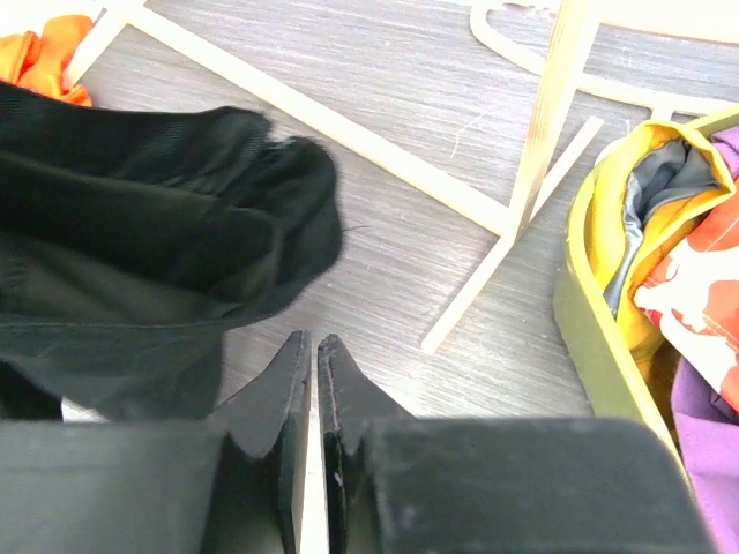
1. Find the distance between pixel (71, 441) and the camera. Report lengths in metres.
0.032m
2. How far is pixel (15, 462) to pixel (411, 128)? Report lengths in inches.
21.5in
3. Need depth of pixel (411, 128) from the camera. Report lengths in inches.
21.5in
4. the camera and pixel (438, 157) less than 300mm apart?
Nope
